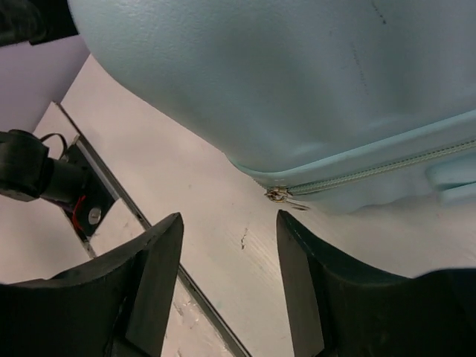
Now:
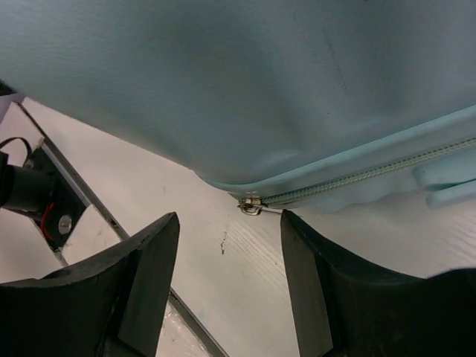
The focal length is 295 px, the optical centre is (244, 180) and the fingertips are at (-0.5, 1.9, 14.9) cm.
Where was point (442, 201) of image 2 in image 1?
[450, 199]
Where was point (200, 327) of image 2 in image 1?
[216, 317]
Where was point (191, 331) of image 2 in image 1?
[208, 320]
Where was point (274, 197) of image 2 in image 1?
[299, 187]
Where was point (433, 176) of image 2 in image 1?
[444, 176]
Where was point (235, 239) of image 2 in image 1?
[255, 235]
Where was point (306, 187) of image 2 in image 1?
[328, 178]
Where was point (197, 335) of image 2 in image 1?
[214, 324]
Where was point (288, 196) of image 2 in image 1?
[312, 186]
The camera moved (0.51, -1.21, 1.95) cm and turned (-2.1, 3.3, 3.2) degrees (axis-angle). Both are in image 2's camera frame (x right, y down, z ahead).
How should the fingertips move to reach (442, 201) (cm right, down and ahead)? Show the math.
Match in image 1: (450, 199)
Lens distortion: small
With the camera's turn undone = (450, 199) rotated by (2.1, -3.3, -3.2) degrees = (426, 177)
Disparity in y = 177 - 201 = -24 px
Pixels from centre = 177 - 180 = -3 px
Depth = (focal length * move down - pixels from centre * move ahead) / disparity = (295 * (-1.21) - (-3) * 1.95) / (-24) = (-356.95 - (-5.85)) / (-24) = -351.1 / (-24) = 14.6 cm
Right of the camera = (x - centre x) * depth / focal length = (442 - 244) * 14.6 / 295 = 9.8 cm
Down from the camera = (y - centre y) * depth / focal length = (201 - 180) * 14.6 / 295 = 1.0 cm
Offset = (right, down, depth) - fingertips = (9.8, 1.0, 14.6) - (-0.5, 1.9, 14.9) = (10.3, -0.9, -0.3) cm
Between the fingers? no
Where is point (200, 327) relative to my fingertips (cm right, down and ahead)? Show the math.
Match in image 1: (216, 317)
Lens distortion: small, but the point shifts too little to triangulate reliably
Depth by eye ~ 27.9 cm
Right of the camera = (x - centre x) * depth / focal length = (200 - 244) * 27.9 / 295 = -4.2 cm
Down from the camera = (y - centre y) * depth / focal length = (327 - 180) * 27.9 / 295 = 13.9 cm
Offset = (right, down, depth) - fingertips = (-4.2, 13.9, 27.9) - (-0.5, 1.9, 14.9) = (-3.7, 12.0, 13.0) cm
Between the fingers? no
